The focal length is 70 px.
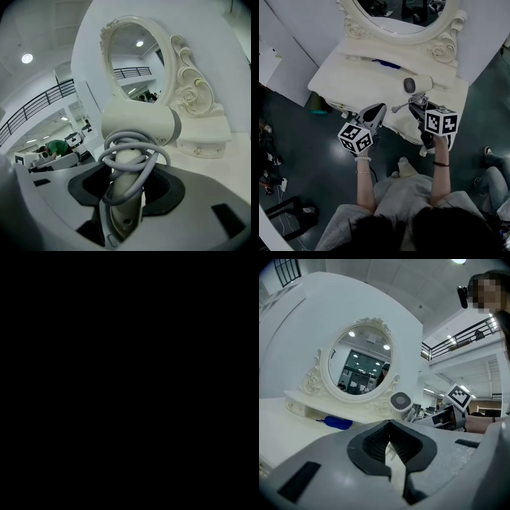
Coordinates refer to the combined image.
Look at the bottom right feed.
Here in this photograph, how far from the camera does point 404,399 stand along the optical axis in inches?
7.77

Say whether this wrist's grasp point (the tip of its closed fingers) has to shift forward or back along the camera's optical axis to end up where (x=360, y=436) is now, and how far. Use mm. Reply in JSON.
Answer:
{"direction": "back", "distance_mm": 48}

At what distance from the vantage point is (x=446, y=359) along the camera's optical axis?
2067 mm

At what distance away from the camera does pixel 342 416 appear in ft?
1.05

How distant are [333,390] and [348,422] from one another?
211 millimetres

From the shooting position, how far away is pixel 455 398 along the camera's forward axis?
0.465 feet

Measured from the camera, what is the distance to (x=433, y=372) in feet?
8.64

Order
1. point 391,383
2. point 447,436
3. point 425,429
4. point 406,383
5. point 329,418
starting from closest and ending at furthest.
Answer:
1. point 447,436
2. point 425,429
3. point 329,418
4. point 391,383
5. point 406,383

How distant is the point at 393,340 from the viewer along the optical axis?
54.9 cm

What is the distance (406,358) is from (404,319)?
1.658 feet

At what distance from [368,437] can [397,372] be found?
0.51m

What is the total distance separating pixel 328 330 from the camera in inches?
16.27

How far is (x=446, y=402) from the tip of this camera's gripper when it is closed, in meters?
0.17

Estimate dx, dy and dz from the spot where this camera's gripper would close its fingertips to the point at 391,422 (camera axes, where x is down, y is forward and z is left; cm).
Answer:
(0.2, -1.2, 0.3)

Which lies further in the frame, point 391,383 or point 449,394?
point 391,383

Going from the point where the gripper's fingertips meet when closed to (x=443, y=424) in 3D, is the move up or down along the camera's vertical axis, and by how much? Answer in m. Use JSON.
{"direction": "down", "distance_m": 0.044}

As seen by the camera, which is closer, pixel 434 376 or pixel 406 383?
pixel 406 383

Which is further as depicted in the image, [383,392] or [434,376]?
[434,376]

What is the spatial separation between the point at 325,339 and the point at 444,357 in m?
3.16

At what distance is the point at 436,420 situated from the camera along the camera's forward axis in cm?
13.9

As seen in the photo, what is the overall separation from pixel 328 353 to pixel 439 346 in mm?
4227

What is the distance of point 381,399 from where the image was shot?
1.619ft

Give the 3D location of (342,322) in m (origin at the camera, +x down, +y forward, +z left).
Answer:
(-0.491, 0.444, 0.338)

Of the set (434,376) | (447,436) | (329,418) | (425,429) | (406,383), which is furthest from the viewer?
(434,376)

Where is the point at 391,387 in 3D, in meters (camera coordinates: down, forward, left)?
(0.019, 0.518, -0.050)

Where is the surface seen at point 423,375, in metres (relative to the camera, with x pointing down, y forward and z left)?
(-0.396, 3.151, -1.791)

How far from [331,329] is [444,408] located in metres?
0.78
